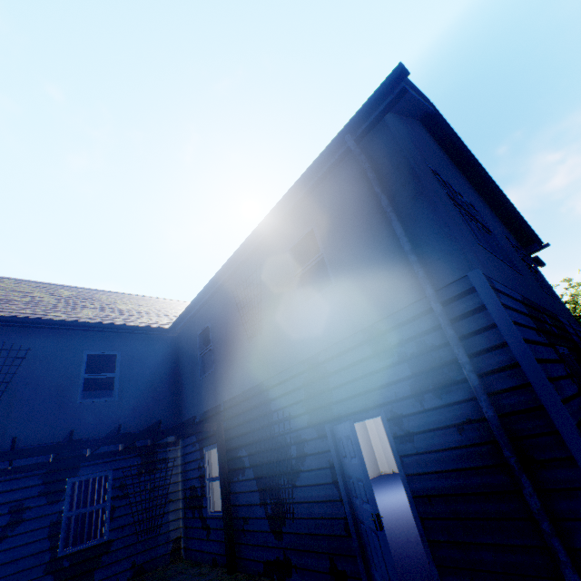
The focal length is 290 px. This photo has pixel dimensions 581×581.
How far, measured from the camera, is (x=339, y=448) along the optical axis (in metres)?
4.73

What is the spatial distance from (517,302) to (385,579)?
4.12m

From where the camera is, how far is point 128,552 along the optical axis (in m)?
7.65

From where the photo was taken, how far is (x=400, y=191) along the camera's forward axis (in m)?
4.66

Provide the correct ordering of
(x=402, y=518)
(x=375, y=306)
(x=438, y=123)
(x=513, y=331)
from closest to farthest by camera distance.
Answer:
(x=513, y=331), (x=375, y=306), (x=402, y=518), (x=438, y=123)

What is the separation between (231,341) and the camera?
26.3 ft

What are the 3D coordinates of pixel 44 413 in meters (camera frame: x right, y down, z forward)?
(-6.73, 3.37, 7.96)

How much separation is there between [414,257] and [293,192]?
3.13 m

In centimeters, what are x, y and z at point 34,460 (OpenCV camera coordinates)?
(-653, 434, 740)

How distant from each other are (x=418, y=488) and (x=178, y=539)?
8.19 meters

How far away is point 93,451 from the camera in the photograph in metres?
7.63

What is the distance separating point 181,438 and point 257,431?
4493mm

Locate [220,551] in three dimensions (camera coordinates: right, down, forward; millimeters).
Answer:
(-1669, 6191, 6891)

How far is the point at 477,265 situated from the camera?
3.87 meters

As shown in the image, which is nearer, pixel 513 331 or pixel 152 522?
pixel 513 331

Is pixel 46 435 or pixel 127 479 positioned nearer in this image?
pixel 46 435

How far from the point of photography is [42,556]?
22.1 ft

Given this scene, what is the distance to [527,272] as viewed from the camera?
25.4 feet

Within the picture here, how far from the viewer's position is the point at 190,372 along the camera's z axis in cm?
983

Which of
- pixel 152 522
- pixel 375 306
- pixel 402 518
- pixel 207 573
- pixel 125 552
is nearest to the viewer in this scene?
pixel 375 306

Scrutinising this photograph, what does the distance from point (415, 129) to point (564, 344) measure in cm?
616

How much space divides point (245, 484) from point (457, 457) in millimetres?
4906

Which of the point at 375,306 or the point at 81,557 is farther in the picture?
the point at 81,557
